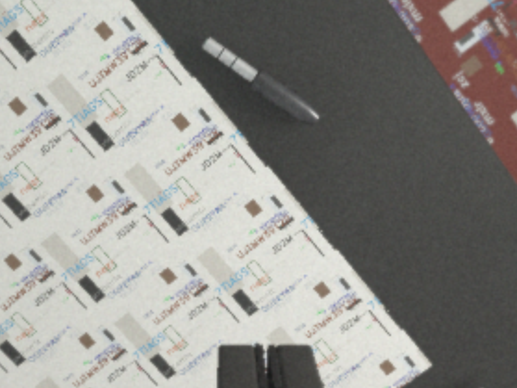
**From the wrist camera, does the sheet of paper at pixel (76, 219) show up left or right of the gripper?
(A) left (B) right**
(A) left

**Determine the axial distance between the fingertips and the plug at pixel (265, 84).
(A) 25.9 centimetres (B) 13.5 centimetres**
(B) 13.5 centimetres

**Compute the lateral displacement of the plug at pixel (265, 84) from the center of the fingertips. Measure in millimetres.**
right 10 millimetres

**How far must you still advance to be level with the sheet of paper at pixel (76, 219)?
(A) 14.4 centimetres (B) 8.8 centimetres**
(A) 14.4 centimetres

